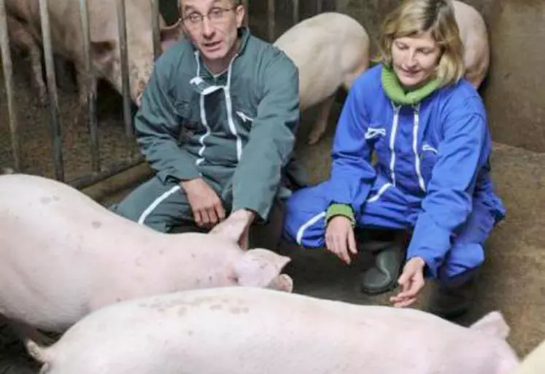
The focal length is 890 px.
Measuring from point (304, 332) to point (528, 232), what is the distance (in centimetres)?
171

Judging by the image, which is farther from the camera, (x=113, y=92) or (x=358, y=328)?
(x=113, y=92)

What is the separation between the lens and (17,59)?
4766 millimetres

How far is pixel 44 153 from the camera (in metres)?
3.75

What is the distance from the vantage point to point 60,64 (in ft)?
15.1

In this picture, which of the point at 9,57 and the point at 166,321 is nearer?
the point at 166,321

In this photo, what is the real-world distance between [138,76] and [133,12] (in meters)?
0.39

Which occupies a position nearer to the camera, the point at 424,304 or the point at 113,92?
the point at 424,304

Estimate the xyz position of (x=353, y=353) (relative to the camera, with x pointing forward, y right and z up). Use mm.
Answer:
(1657, 150, -308)

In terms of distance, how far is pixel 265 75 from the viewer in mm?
2656

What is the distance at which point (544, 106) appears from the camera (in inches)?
149

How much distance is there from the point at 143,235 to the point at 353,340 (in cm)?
64

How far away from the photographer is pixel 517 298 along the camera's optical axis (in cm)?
272

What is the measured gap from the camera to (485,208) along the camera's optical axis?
2.61 metres

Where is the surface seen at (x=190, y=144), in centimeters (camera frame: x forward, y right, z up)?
(281, -26, 13)

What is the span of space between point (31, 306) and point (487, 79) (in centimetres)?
245

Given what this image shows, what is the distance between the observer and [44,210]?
2.13m

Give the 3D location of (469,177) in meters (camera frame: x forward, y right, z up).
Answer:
(2.34, 0.52, 0.02)

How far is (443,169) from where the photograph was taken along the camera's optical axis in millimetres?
2371

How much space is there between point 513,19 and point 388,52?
1.47m

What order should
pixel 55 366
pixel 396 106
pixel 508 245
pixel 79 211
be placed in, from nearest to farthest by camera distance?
pixel 55 366 < pixel 79 211 < pixel 396 106 < pixel 508 245

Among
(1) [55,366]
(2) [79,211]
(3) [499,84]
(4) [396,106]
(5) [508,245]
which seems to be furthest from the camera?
(3) [499,84]

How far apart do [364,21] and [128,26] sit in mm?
1175
